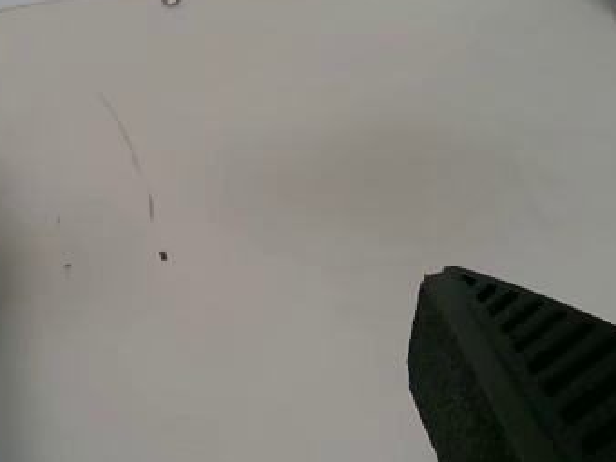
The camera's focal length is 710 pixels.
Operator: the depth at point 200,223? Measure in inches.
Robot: 17.1 in
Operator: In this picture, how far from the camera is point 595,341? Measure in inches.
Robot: 3.8 in
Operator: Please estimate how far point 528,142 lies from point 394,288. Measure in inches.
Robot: 5.5 in
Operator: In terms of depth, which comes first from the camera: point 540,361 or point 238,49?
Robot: point 540,361
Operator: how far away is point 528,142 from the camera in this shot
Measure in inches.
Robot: 19.0 in
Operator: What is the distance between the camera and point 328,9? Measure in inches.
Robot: 20.4 in
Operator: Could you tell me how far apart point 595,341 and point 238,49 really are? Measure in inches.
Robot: 17.0 in
